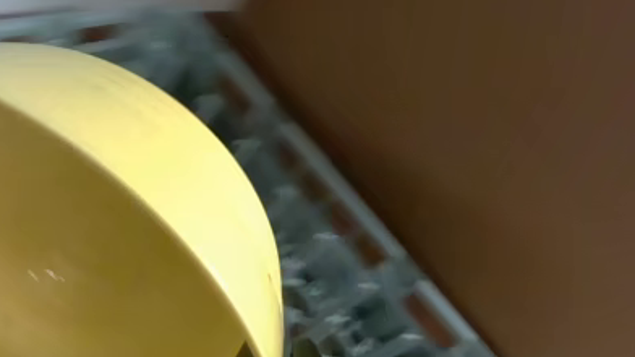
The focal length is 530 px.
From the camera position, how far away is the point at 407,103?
25.65 inches

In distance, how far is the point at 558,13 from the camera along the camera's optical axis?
1.780 feet

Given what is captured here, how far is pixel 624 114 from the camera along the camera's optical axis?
20.76 inches

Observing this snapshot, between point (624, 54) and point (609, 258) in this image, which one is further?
point (609, 258)

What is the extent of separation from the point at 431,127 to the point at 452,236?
0.134m

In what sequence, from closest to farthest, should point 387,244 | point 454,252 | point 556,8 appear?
point 387,244
point 556,8
point 454,252

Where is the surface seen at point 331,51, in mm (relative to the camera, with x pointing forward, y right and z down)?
(697, 17, -168)

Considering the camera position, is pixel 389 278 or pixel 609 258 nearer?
pixel 389 278

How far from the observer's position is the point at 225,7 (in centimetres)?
75.2

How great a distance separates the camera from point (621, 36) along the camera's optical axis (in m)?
0.516

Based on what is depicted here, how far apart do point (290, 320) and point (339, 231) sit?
0.307ft

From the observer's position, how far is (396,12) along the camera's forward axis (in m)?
0.637

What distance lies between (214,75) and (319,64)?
225 mm

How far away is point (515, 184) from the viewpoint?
59.9 cm

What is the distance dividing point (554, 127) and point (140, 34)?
430mm

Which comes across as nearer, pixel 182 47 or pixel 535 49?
pixel 182 47

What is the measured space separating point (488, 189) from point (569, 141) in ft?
0.325

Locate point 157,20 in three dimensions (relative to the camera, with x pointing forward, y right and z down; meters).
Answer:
(0.503, -0.157, -0.155)

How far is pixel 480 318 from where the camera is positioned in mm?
651

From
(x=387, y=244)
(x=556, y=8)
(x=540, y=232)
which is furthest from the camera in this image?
(x=540, y=232)

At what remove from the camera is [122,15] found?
468mm

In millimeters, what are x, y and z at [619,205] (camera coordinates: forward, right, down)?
(546, 299, 26)

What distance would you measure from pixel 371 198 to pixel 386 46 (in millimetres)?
194
